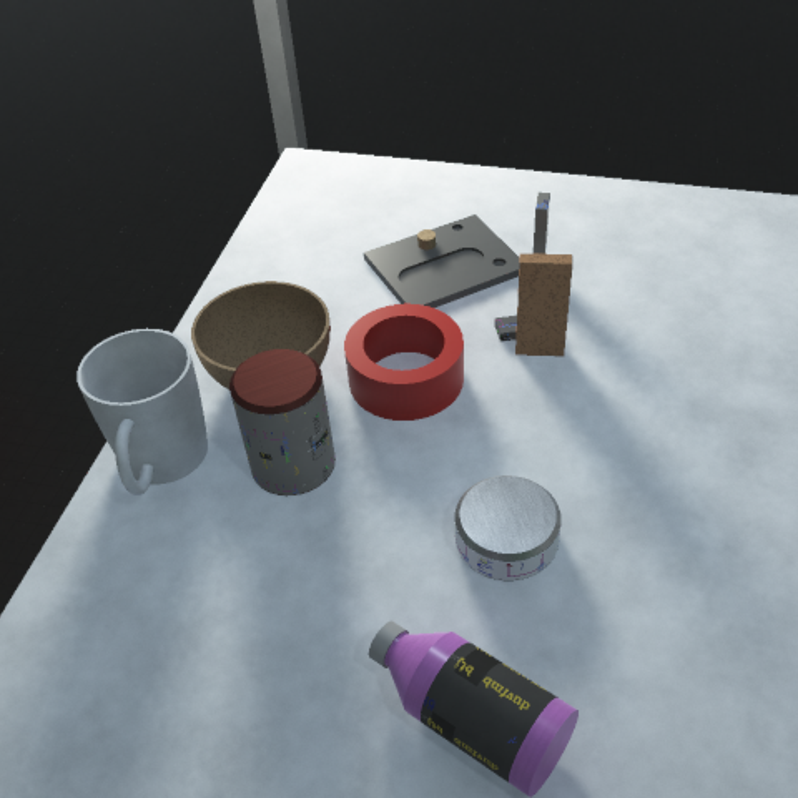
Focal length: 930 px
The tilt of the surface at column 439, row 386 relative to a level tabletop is 90 degrees.
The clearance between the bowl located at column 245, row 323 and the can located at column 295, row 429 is 2.0 centimeters.
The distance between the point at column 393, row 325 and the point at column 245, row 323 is 14.7 centimeters.
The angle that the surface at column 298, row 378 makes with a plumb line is 90 degrees.
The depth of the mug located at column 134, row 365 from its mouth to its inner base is 9.8 centimeters.
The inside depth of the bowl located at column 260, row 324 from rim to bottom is 6.4 centimeters.
